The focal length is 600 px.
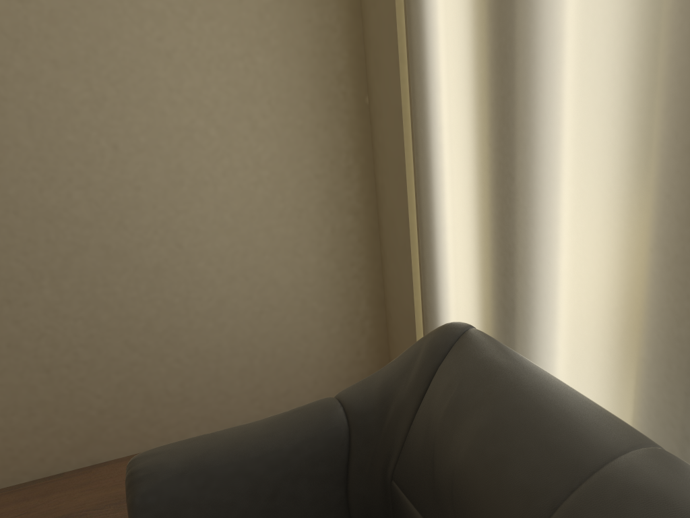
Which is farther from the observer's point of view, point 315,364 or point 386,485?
point 315,364

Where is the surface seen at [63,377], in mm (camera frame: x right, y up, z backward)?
(-1109, -465, -2349)

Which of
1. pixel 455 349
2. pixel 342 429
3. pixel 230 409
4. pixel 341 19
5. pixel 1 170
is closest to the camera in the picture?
pixel 455 349

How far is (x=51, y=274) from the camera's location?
223 centimetres

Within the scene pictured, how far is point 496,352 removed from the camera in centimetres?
127

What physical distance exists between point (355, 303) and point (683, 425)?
167 centimetres

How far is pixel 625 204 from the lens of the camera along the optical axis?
1.11 m

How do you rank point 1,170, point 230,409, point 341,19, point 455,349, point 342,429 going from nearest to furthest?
1. point 455,349
2. point 342,429
3. point 1,170
4. point 341,19
5. point 230,409

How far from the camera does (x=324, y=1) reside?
2.24 m

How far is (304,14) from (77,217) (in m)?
1.13

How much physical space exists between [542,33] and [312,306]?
1.60m

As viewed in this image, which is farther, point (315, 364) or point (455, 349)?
point (315, 364)

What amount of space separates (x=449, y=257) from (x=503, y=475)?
38.7 inches

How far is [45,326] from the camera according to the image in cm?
227

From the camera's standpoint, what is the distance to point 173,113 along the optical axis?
219 centimetres

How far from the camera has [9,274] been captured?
7.16 feet

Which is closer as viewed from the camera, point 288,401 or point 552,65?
point 552,65

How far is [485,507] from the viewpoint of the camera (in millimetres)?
987

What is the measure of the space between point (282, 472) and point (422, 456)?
1.24 ft

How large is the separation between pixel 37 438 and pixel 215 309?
0.87 meters

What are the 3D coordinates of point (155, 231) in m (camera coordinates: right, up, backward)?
(-0.73, 0.11, -2.30)

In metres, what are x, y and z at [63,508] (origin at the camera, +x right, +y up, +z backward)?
(-1.06, -0.94, -2.25)

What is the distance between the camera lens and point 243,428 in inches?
60.0
